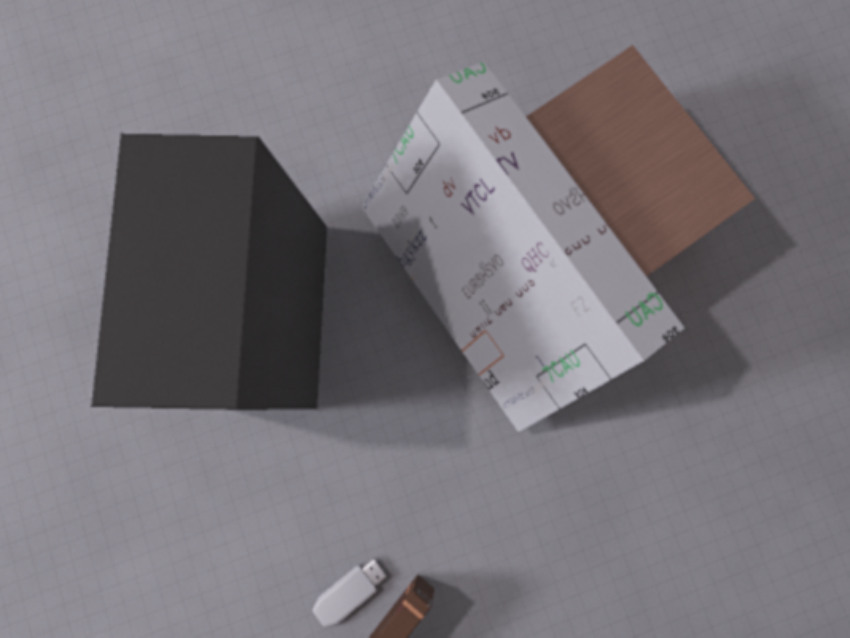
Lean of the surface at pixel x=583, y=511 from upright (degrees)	90°
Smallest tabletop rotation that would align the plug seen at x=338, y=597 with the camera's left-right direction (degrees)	38°
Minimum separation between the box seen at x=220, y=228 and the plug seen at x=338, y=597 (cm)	8 cm
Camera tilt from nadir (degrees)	7°
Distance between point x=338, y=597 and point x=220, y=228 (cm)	22 cm
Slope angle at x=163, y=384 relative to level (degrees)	0°
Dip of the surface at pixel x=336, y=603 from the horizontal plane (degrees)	0°
